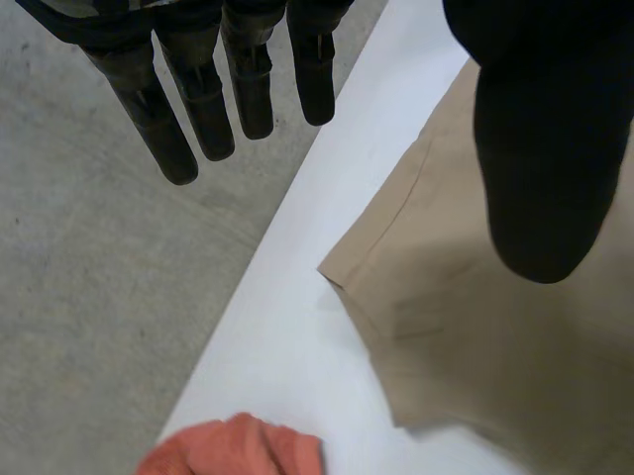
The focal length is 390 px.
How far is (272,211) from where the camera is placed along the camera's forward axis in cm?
69.4

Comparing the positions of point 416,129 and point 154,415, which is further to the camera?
point 154,415

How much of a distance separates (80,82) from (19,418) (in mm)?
476

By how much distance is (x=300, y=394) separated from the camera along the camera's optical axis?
342 millimetres

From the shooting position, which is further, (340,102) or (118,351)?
(340,102)

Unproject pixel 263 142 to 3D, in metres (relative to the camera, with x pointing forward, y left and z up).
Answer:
(0.687, 0.097, 0.173)

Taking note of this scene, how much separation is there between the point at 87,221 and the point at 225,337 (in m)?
0.263

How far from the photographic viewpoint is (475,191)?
284mm

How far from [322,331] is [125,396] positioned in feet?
1.301

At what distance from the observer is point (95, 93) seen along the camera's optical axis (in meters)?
0.567

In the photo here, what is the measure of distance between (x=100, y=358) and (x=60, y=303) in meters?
0.098

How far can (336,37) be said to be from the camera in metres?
0.758

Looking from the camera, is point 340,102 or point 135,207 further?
point 340,102

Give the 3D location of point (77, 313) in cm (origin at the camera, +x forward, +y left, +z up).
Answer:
(55.5, 34.5, -10.4)

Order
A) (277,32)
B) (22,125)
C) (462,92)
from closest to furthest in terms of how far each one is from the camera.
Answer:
(462,92), (22,125), (277,32)

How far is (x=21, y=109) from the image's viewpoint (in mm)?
526

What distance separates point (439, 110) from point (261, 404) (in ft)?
1.114

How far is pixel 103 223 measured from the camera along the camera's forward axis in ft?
1.873

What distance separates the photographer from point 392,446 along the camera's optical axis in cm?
23.8

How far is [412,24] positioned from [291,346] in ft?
1.709

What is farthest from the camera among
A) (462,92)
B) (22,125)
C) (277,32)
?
(277,32)

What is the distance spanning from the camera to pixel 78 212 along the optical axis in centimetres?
55.6

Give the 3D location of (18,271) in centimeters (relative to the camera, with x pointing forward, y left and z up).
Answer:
(52.3, 40.7, -4.2)
